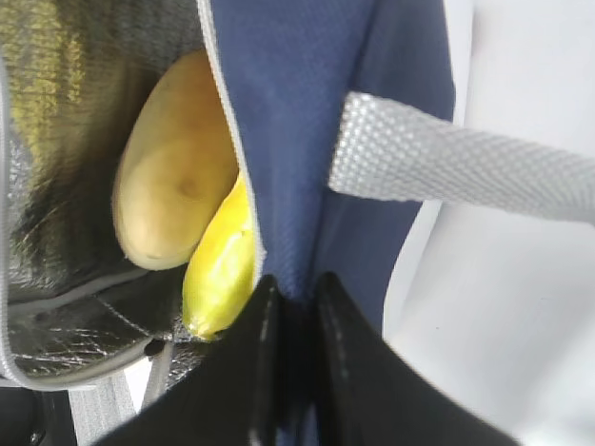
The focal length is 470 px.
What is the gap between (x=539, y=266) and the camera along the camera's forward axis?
216 mm

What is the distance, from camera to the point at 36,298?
220 mm

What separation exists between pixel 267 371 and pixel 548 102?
0.706ft

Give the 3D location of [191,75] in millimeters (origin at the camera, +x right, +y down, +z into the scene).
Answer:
(-50, -71, 222)

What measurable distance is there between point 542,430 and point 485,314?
2.08 inches

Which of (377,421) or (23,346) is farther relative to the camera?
(23,346)

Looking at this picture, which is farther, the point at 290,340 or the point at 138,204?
the point at 138,204

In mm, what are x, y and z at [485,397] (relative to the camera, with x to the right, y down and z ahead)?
(87, 81, 220)

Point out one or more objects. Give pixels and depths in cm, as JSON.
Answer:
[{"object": "banana", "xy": [223, 267], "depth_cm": 19.6}, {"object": "golden-brown bread", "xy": [170, 167], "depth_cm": 20.7}]

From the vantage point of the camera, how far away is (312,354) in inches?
4.01

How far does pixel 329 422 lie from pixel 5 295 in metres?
0.14

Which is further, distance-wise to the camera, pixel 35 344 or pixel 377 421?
pixel 35 344

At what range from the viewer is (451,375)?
0.23 meters

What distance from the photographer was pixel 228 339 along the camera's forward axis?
8.6 cm

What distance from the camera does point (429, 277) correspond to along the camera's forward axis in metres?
0.25

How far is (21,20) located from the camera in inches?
7.20

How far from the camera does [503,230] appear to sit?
0.759 feet

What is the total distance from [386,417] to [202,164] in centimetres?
16.6
